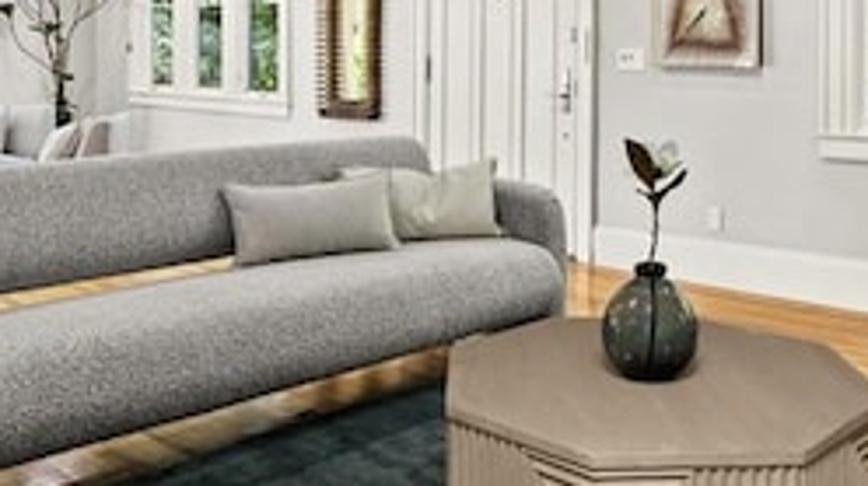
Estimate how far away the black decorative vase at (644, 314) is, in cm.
217.4
